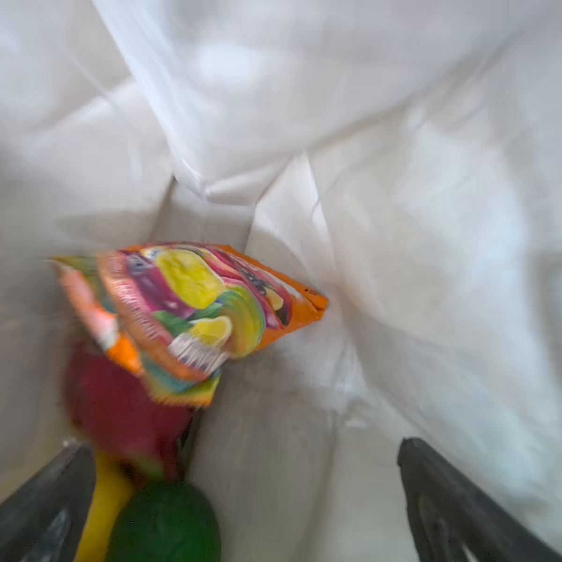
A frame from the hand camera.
Query: In the direction the fingers point, how far is the dark green fruit @ column 168, row 520 ahead of the jaws, in meters? No need to be exact.
Result: roughly 0.04 m
Query: From the jaws, how far left or right is the dark green fruit @ column 168, row 520, in meters? No need to be exact.
Result: 0.04 m left
Query: Right or left: which way to slide the gripper toward the pink dragon fruit @ column 123, row 408?
Result: left
Query: Check: the orange packet @ column 202, row 312 lies to the left of the end effector? Answer yes or no.
Result: yes
Query: Tool tip moves 0.03 m along its heading. Still short of the pink dragon fruit @ column 123, row 408 afterwards? Answer yes or no.
Result: yes
Query: how far till the fingertips are even with the orange packet @ column 202, row 312
(in meters) No need to be exact.
Result: roughly 0.08 m
